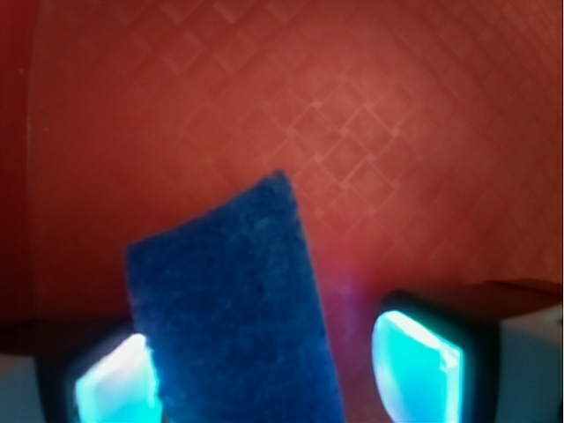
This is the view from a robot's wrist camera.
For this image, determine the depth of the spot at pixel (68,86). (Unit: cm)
It's roughly 7.3 centimetres from the lens.
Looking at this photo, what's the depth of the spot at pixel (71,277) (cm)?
7.4 centimetres from the camera.
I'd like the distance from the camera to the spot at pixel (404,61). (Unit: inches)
Depth: 3.3 inches.
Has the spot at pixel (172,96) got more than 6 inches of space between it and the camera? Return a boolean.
false
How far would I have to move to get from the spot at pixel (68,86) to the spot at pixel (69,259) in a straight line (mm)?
46 millimetres
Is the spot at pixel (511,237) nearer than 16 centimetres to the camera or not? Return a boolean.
true
